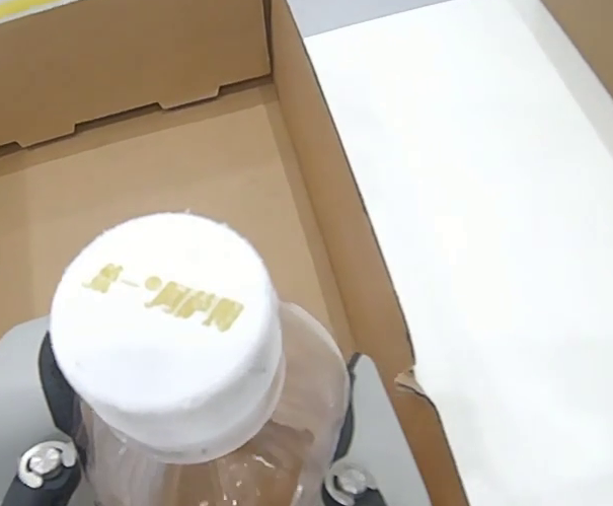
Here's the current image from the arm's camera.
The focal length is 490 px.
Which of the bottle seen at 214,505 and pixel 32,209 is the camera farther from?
The more distant is pixel 32,209.
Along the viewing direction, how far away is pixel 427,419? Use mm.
I'd say 169 mm.
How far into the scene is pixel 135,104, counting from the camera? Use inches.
It's about 12.3 in away.
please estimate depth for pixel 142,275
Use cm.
That's 8.5 cm.
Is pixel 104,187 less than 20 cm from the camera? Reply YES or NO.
NO
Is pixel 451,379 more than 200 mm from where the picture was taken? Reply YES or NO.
YES
